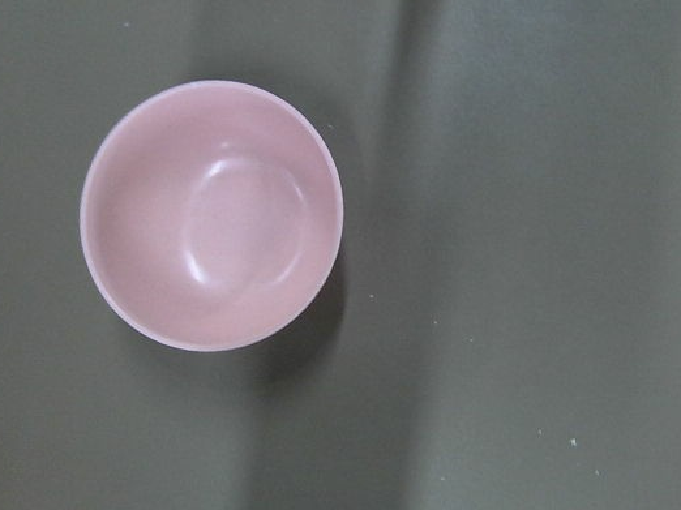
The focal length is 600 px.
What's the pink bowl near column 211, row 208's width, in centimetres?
Roughly 13.3 centimeters
